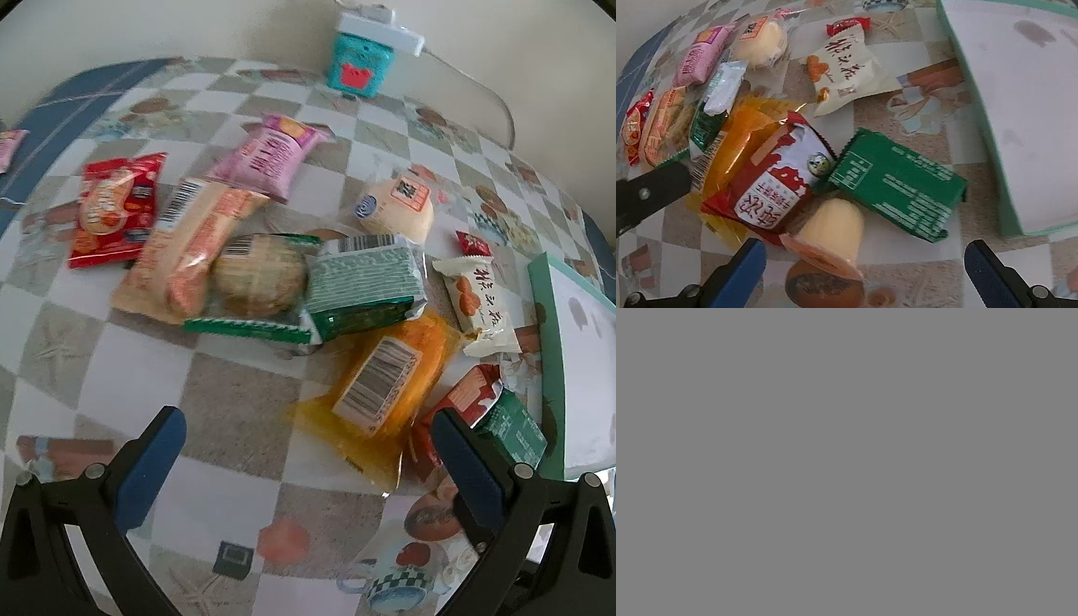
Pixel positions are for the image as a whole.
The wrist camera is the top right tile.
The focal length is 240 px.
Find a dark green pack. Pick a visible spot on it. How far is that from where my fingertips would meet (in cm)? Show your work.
Where the fingertips would meet: at (865, 236), depth ≈ 12.9 cm
Dark green pack: at (902, 188), depth ≈ 12.7 cm
Forward = object depth - fingertip depth = 12.7 - 12.9 = -0.2 cm
Right of the fingertips ≈ 2.0 cm
Down from the fingertips ≈ -2.7 cm
Straight-line distance = sqrt(forward^2 + right^2 + down^2) = sqrt((-0.2)^2 + 2.0^2 + (-2.7)^2) = 3.4 cm
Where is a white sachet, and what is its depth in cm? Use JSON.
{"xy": [848, 67], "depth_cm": 17.0}
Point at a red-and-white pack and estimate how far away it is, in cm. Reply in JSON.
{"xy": [777, 184], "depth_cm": 13.0}
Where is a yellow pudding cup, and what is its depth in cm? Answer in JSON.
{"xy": [836, 230], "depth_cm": 12.0}
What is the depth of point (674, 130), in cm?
18.3
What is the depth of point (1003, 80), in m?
0.16
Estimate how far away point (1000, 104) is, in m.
0.16
